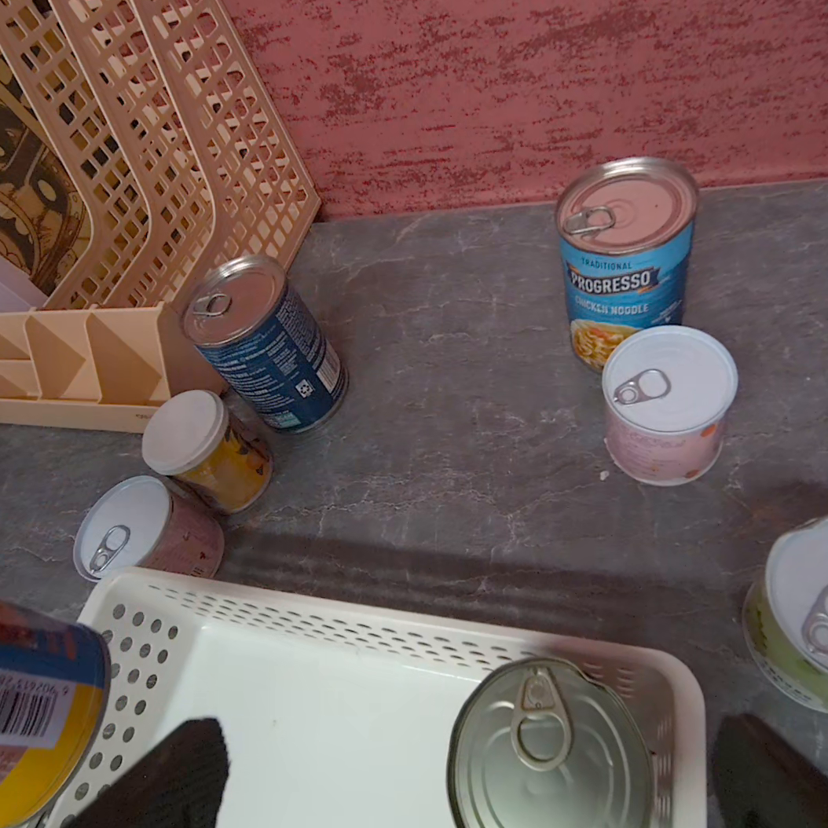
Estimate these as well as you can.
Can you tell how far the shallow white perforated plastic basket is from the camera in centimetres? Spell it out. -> thirty-three centimetres
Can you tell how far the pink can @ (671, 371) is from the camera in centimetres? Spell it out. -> thirty-two centimetres
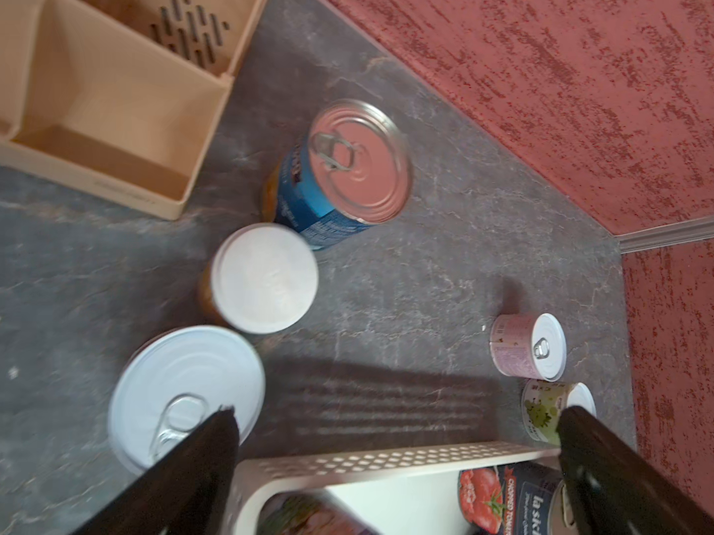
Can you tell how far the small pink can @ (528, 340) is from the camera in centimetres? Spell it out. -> forty centimetres
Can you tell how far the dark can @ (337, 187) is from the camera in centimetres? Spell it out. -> twenty-two centimetres
